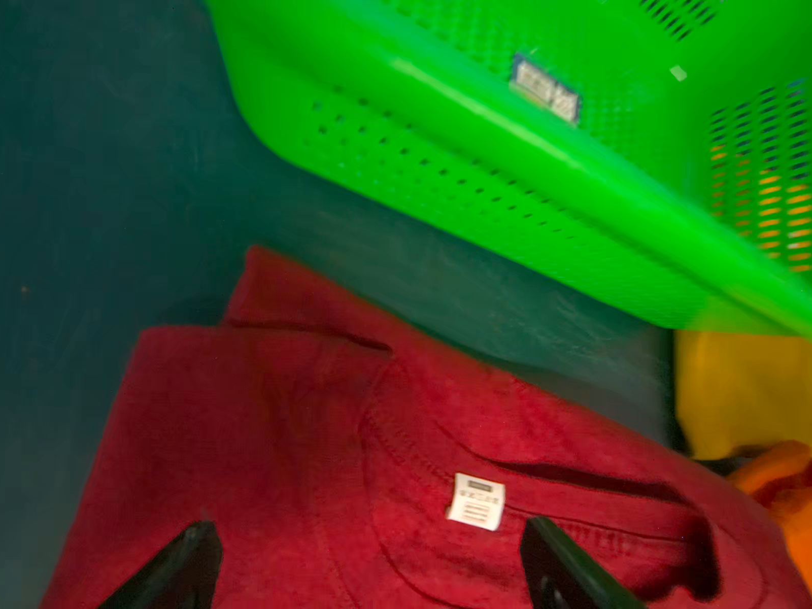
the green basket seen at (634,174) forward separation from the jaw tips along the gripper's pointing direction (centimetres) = 4.5
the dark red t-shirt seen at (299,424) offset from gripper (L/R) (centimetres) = 3.0 to the left
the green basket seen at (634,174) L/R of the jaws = right
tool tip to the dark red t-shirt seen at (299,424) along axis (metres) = 0.040
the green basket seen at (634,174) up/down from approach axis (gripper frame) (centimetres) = 7.8 up
